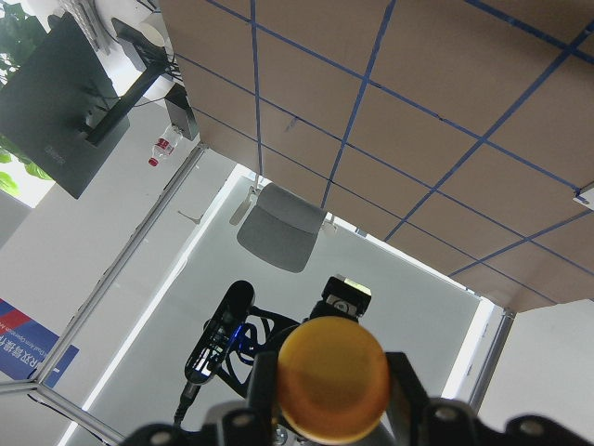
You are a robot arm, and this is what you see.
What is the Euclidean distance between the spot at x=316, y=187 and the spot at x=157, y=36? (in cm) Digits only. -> 59.9
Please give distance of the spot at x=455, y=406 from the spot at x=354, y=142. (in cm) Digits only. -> 92.7
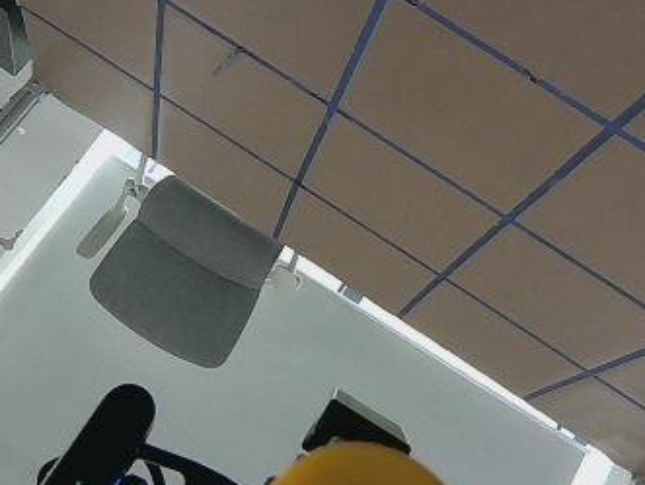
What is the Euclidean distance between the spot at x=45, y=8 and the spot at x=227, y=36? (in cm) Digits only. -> 32.4
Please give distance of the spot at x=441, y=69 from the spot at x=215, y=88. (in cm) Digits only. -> 36.7
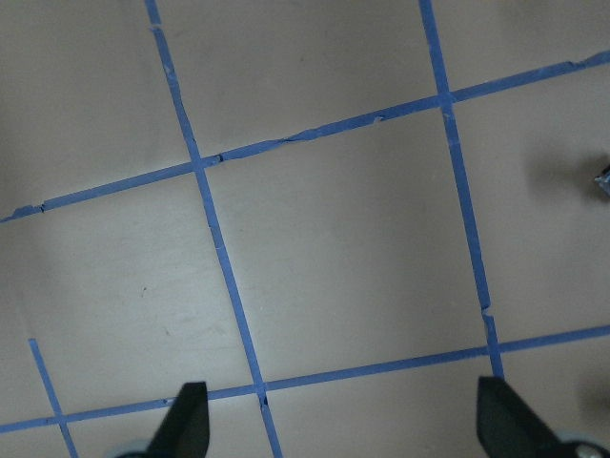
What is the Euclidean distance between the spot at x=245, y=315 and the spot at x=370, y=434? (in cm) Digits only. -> 18.2
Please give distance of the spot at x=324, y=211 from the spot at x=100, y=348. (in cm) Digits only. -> 29.5
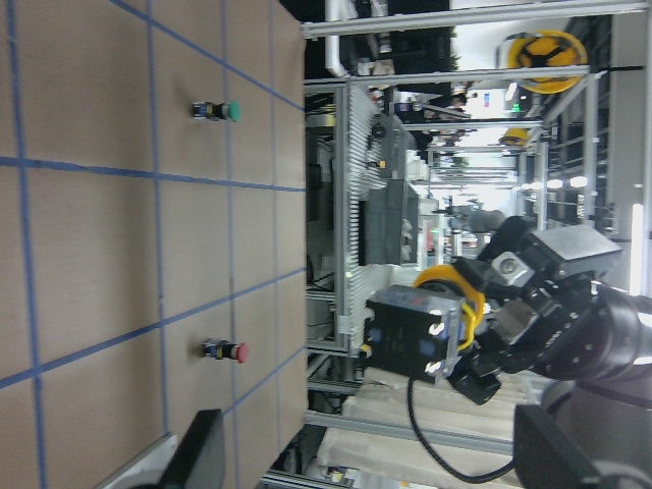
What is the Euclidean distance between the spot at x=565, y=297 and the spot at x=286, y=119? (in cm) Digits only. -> 106.7
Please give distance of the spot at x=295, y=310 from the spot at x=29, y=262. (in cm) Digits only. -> 86.9
